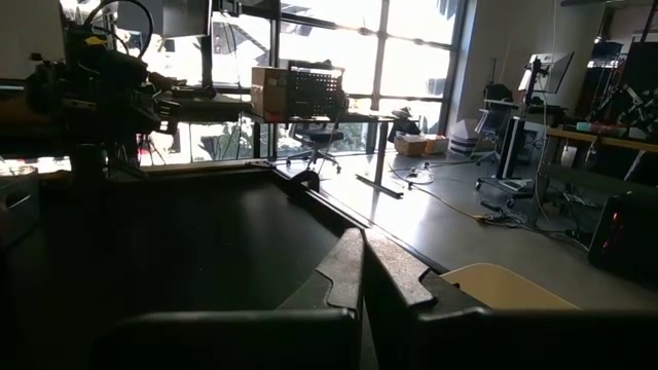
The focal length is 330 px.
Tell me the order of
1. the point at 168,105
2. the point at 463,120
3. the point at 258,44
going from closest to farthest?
the point at 168,105
the point at 258,44
the point at 463,120

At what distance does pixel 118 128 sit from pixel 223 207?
21.4 cm

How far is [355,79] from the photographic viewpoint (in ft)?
13.354

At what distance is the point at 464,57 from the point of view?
15.930 ft

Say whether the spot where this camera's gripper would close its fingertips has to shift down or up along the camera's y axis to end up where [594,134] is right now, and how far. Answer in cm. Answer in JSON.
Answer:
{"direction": "up", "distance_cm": 39.4}

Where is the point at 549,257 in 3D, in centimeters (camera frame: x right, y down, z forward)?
(154.4, 50.9, 239.8)

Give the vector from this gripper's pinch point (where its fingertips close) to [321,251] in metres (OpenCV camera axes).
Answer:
(-0.032, 0.076, 0.382)

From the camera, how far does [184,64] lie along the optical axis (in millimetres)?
2570

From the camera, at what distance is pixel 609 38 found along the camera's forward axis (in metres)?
3.726

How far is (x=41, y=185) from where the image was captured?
59.0 cm

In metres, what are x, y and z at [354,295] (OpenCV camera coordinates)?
(0.004, 0.021, 0.064)

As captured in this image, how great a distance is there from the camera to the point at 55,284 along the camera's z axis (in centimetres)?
36.8

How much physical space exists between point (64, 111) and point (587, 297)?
2502mm

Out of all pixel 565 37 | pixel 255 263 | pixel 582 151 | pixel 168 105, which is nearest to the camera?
pixel 255 263

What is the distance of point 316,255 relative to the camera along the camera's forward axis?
47.7 cm

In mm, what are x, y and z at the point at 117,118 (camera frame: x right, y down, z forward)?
(-312, -98, 474)

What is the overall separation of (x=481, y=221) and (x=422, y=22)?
2.863 meters

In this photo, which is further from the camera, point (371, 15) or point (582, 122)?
point (371, 15)

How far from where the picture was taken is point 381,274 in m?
0.079

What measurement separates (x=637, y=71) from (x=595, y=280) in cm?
157.8

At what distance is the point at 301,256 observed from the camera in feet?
1.548

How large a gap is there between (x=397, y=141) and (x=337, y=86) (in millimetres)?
2595

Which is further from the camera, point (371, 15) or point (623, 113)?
point (371, 15)

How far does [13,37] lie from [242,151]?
1680mm

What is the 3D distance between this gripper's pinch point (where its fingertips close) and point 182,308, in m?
0.312

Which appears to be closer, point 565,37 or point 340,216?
point 340,216

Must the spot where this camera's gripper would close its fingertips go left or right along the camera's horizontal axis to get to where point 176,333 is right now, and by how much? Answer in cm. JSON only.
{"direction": "left", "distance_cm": 2.7}
